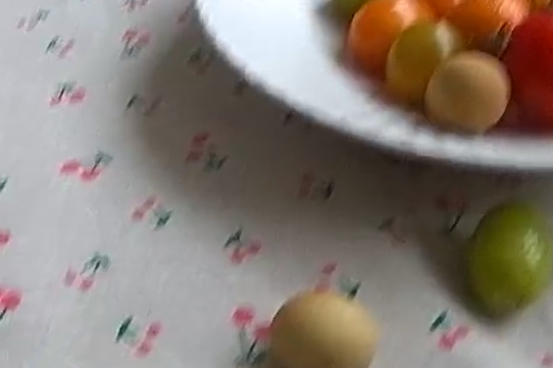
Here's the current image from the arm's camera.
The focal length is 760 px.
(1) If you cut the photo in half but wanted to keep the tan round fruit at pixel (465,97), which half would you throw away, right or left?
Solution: Left.
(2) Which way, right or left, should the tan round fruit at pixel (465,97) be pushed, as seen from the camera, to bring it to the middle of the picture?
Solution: Left.
